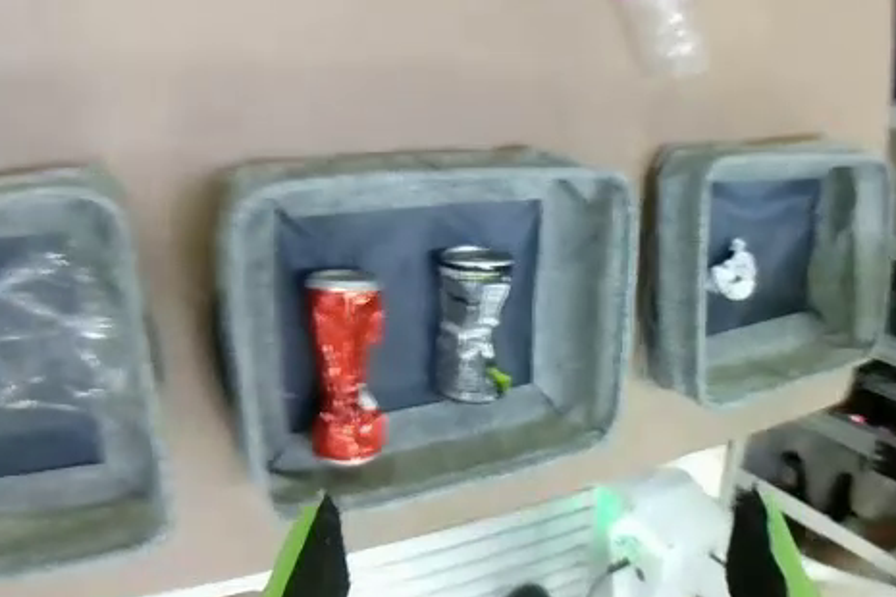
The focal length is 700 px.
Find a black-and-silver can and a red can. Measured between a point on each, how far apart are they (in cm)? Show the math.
Black-and-silver can: at (474, 274), depth ~ 47.6 cm
Red can: at (345, 301), depth ~ 43.4 cm
Gap across the image ~ 8.3 cm
Depth gap = 47.6 - 43.4 = 4.2 cm
Total distance = sqrt(gap across the image**2 + depth gap**2) = sqrt(8.3**2 + 4.2**2) = 9.3 cm
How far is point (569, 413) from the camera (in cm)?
58.0
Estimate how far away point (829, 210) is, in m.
0.70
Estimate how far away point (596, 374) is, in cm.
55.4
